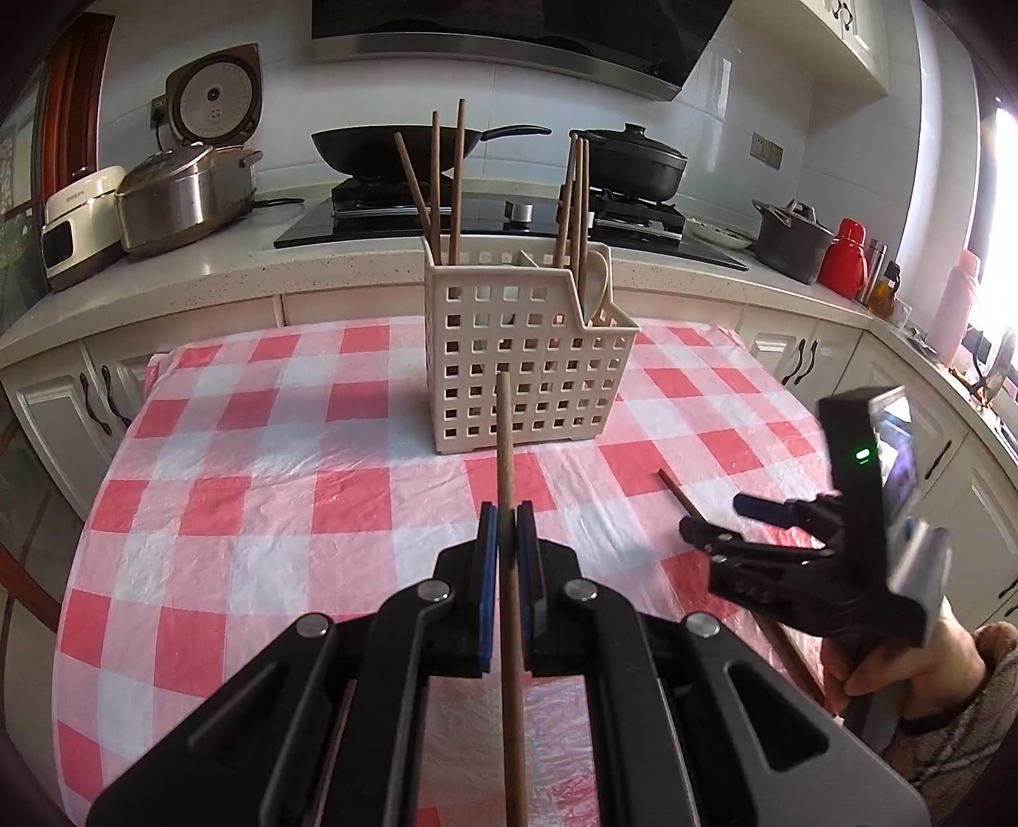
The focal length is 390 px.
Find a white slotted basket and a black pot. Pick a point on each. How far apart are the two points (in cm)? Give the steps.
White slotted basket: pixel (503, 308), depth ≈ 23.0 cm
Black pot: pixel (630, 165), depth ≈ 58.8 cm
Difference in the image plane ≈ 46.1 cm
Depth difference = 58.8 - 23.0 = 35.8 cm
Total distance = √(difference in the image plane² + depth difference²) = √(46.1² + 35.8²) = 58.4 cm
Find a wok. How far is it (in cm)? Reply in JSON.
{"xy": [366, 153], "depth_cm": 48.2}
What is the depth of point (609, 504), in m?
0.276
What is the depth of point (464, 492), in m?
0.273
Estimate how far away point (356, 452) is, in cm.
29.0
